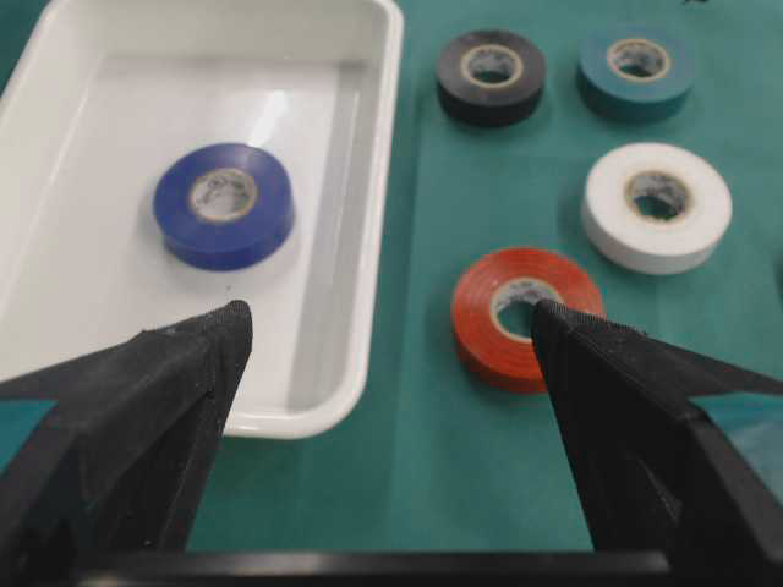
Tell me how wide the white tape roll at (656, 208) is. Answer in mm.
75

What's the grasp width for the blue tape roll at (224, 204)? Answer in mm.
72

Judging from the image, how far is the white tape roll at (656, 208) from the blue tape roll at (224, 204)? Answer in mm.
240

